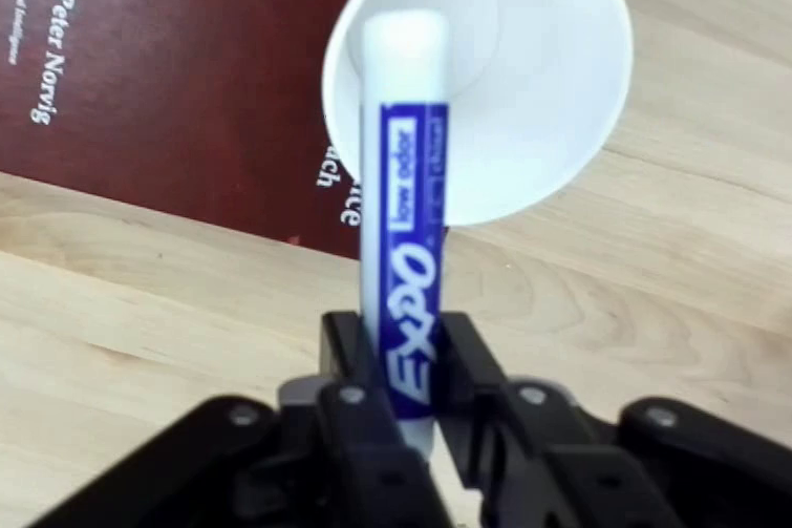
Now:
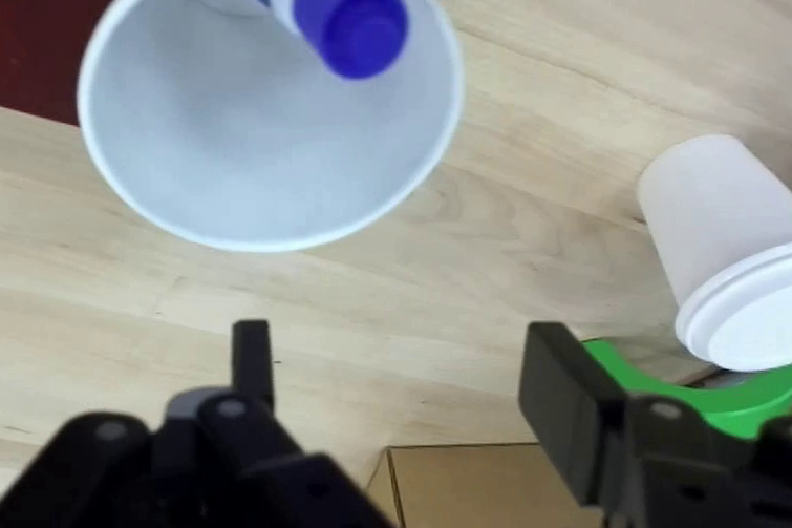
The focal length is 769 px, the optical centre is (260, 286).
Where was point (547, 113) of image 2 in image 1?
[703, 225]
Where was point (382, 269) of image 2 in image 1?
hidden
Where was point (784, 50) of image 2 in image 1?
out of view
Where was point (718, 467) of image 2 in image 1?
on the gripper
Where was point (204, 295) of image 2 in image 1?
hidden
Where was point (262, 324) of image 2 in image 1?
moved
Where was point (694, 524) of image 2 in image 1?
on the gripper
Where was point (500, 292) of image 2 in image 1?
hidden
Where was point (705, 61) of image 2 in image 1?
out of view
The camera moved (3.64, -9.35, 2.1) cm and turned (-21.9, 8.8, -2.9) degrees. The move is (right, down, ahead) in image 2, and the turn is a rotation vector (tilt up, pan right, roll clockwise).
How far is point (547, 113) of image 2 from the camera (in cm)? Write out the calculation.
Same point in image 1: (703, 225)
Lens distortion: small
Without the rotation = (703, 225) rotated by (21.9, -8.8, 2.9) degrees = (602, -57)
Disparity in y = -57 - 113 = -170 px
Pixels from centre = -57 - 286 = -343 px
Depth = (focal length * move down - pixels from centre * move ahead) / disparity = (769 * (-9.35) - (-343) * 2.1) / (-170) = (-7190.15 - (-720.3)) / (-170) = -6469.85 / (-170) = 38.1 cm
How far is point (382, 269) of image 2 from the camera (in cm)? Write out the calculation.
Same point in image 1: hidden, so can't triangulate
Depth ≈ 45.6 cm
